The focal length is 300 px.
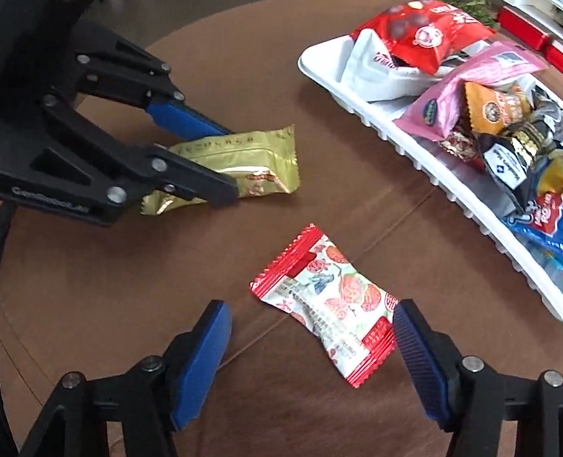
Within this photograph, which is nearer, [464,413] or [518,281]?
[464,413]

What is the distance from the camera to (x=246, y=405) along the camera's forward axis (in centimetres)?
12.0

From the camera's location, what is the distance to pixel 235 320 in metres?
0.14

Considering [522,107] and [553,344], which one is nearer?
[553,344]

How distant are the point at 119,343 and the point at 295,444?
0.10 m

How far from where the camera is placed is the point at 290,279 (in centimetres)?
13.4

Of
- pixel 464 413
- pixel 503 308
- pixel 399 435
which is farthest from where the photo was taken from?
pixel 503 308

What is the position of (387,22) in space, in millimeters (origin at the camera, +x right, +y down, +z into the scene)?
(72, -149, 169)

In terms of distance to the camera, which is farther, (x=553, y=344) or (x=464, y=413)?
(x=553, y=344)

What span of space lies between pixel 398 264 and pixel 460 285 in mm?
37

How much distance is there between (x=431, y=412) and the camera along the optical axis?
0.07 m

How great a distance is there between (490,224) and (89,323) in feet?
0.72

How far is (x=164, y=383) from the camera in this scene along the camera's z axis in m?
0.07

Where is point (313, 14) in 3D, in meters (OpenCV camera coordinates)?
(0.030, -0.242, 0.276)

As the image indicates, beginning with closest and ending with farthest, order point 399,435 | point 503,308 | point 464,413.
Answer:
1. point 464,413
2. point 399,435
3. point 503,308

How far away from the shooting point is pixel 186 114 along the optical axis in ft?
0.50

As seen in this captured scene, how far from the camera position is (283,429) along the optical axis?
11.4 cm

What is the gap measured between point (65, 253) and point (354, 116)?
0.711 feet

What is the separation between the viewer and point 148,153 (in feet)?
0.40

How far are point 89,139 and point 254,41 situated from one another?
0.21 meters

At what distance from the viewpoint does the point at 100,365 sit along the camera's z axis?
12.9cm

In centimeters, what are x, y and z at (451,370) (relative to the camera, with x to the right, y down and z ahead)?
(4.6, 3.9, 6.6)

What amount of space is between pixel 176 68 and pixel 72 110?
0.17 m
